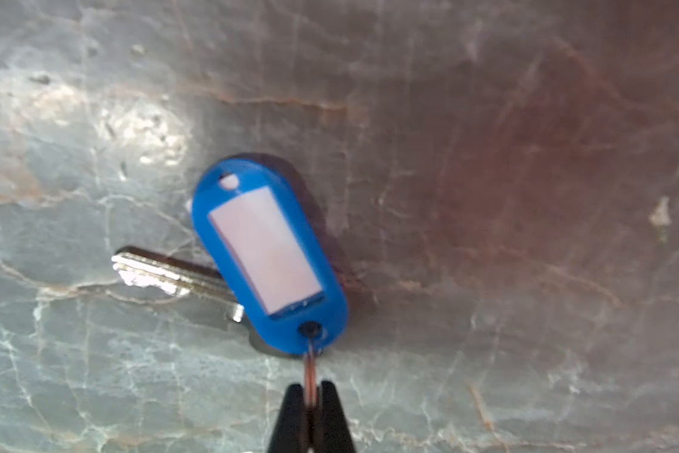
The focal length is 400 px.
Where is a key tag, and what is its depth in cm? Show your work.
Position in the image: (252, 226)
Opposite edges: (216, 163), (325, 346)
Apparent size = √((325 − 216)² + (346 − 163)²) = 213 px
Real size ≈ 4.8 cm
Distance = focal length × real size ÷ apparent size = 400 × 4.8 ÷ 213 = 9.0 cm
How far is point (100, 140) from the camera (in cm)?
7.8
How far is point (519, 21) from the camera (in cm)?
7.0
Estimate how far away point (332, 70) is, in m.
0.073
